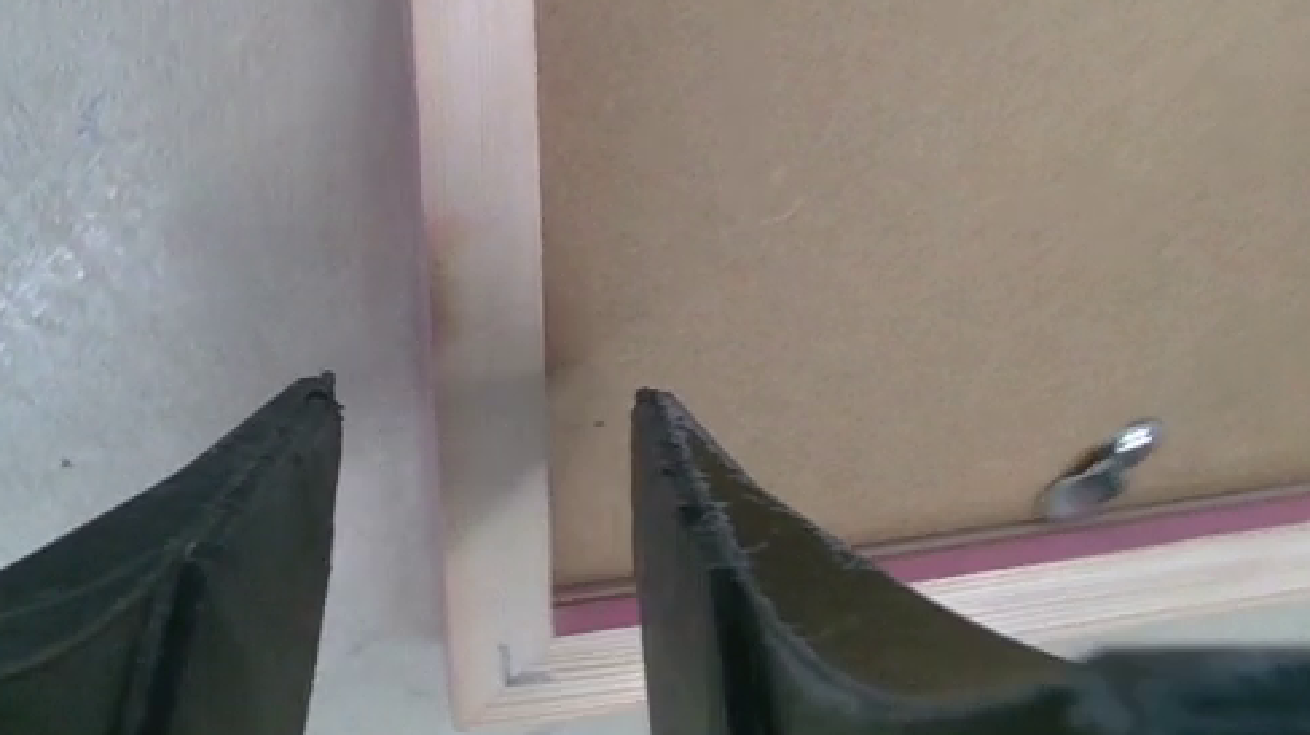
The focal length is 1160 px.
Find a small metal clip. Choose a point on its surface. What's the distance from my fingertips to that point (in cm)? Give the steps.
Where the fingertips would meet: at (484, 411), depth: about 14.8 cm
Small metal clip: at (1093, 481), depth: about 19.6 cm
Ahead = object depth - fingertip depth = 19.6 - 14.8 = 4.8 cm
Right of the fingertips: about 10.2 cm
Down from the fingertips: about 2.0 cm
Total distance = sqrt(ahead^2 + right^2 + down^2) = sqrt(4.8^2 + 10.2^2 + 2.0^2) = 11.4 cm
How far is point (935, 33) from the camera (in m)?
0.16
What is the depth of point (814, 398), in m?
0.18
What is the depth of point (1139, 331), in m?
0.19
